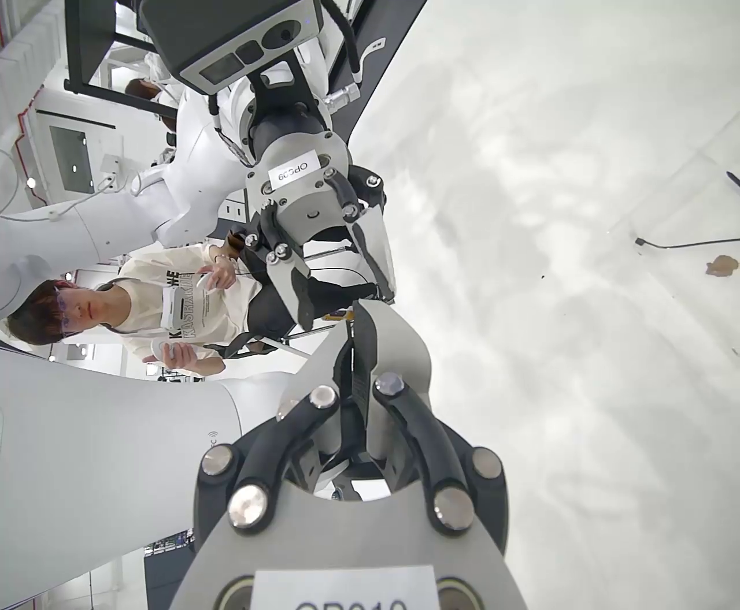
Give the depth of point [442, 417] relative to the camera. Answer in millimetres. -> 282 millimetres
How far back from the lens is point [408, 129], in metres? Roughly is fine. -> 0.35 metres
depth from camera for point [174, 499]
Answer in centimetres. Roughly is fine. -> 31 centimetres
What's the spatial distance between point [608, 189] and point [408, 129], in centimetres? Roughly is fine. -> 24 centimetres
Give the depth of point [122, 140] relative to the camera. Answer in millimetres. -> 3007 millimetres
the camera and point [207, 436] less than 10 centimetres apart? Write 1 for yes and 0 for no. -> 0
